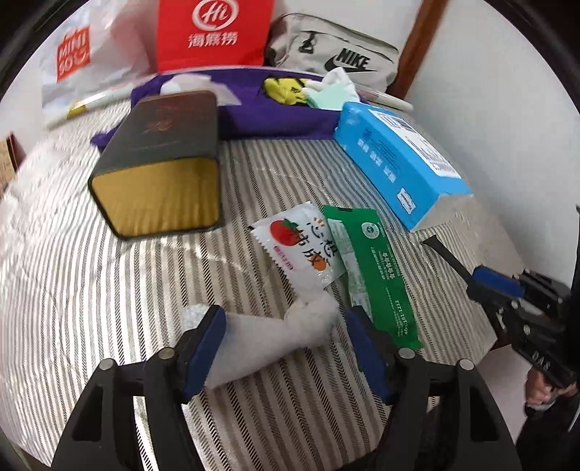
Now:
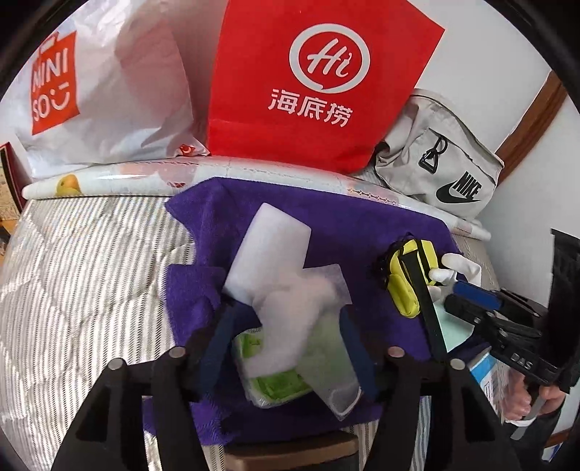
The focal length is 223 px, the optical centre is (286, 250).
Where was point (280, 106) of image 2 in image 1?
[194, 44]
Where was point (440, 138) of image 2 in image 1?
[312, 33]
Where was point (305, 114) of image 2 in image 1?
[209, 44]
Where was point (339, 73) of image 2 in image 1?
[221, 17]
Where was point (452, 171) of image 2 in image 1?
[330, 50]
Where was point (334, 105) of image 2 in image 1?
[224, 34]
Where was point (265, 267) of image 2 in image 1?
[180, 82]
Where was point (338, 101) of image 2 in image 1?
[226, 31]
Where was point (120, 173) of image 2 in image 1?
[110, 89]
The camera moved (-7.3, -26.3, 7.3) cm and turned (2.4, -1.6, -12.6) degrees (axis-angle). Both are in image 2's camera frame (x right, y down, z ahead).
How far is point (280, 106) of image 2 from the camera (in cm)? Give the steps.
Same point in image 1: (194, 44)
Lens distortion: too large to triangulate
Estimated depth ≈ 20.8 cm
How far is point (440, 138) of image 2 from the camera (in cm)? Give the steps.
Same point in image 1: (312, 33)
Lens distortion: too large to triangulate
Estimated depth ≈ 24.5 cm
